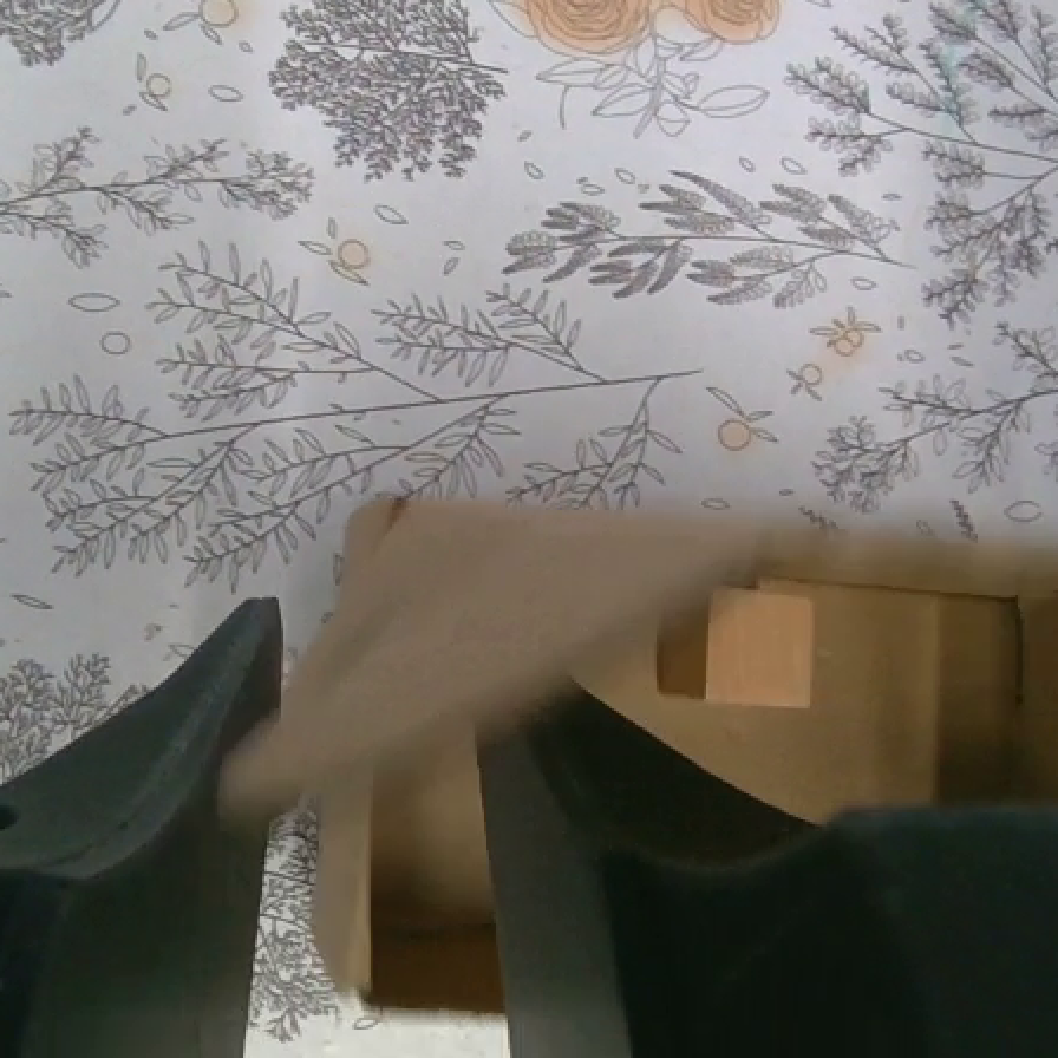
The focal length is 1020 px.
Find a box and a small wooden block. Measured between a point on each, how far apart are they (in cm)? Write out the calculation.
Box: at (860, 669), depth ≈ 25.8 cm
Small wooden block: at (763, 622), depth ≈ 22.5 cm
Gap in the image plane ≈ 4.0 cm
Depth gap = 25.8 − 22.5 = 3.3 cm
Straight-line distance = √(gap in the image plane² + depth gap²) = √(4.0² + 3.3²) = 5.2 cm
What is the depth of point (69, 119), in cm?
24.9
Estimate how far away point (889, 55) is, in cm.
28.2
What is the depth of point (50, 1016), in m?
0.056
